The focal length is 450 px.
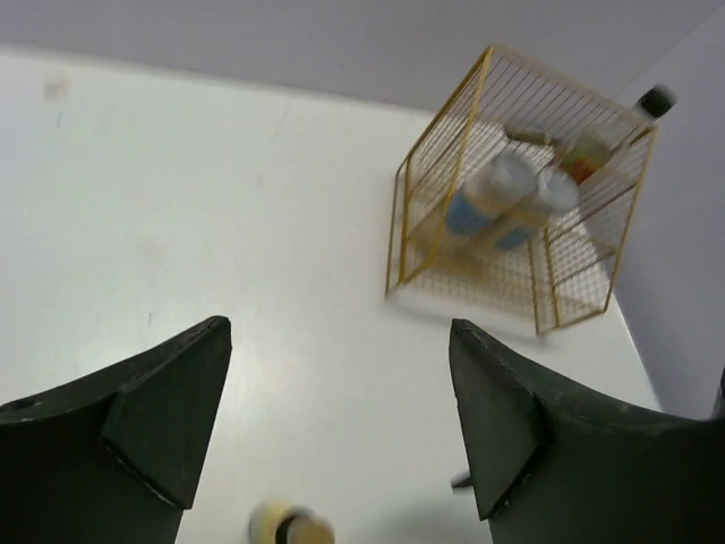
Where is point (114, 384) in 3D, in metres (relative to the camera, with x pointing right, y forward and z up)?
(-0.047, 0.087, -0.022)

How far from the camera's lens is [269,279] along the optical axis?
0.54m

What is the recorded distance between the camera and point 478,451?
11.3 centimetres

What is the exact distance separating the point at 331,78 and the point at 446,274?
0.34 meters

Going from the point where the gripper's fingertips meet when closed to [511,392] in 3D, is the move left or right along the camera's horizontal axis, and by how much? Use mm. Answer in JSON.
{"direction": "right", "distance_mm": 37}

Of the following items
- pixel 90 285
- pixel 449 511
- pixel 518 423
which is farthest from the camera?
pixel 449 511

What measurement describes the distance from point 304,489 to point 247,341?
166 millimetres

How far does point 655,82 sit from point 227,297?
79.5 cm

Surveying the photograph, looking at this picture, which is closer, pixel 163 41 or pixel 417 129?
pixel 163 41

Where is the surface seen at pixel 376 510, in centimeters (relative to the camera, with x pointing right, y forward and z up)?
(2.4, 47.5, -25.2)

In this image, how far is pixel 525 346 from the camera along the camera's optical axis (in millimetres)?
642

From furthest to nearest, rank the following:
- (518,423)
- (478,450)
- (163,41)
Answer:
(163,41) → (478,450) → (518,423)

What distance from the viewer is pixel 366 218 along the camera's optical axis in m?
0.63

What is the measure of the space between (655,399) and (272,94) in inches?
29.87

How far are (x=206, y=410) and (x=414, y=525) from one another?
0.44m

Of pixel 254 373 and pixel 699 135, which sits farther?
pixel 699 135

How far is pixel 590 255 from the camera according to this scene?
0.79 m

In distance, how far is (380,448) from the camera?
19.82 inches

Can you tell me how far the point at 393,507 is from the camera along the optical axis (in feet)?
1.58

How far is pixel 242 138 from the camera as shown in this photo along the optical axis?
1.970 feet

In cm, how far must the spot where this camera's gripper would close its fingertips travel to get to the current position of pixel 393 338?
42.5

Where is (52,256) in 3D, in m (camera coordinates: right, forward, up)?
(-0.312, 0.455, 0.020)

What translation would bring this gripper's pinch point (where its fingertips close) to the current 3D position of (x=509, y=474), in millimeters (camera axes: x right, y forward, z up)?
(37, -60, -24)

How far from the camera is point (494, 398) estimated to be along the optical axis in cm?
9.9

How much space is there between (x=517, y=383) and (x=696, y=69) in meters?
0.87

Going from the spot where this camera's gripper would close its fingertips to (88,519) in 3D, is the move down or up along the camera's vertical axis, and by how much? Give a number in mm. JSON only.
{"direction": "down", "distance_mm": 25}
